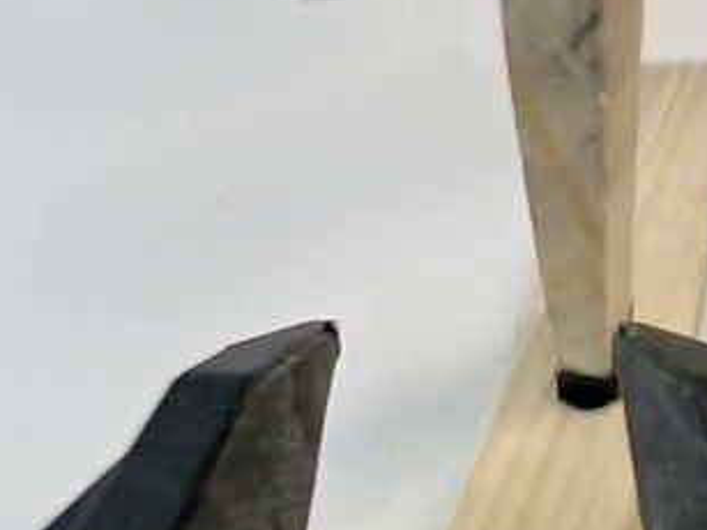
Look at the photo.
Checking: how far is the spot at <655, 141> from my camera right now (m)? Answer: 0.183 m
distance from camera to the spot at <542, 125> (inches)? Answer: 3.5 in
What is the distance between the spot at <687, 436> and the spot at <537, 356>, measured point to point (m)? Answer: 0.079 m
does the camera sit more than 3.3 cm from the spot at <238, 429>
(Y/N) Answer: Y
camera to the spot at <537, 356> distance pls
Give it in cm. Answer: 14.5 cm
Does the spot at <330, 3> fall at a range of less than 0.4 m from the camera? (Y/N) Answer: Y
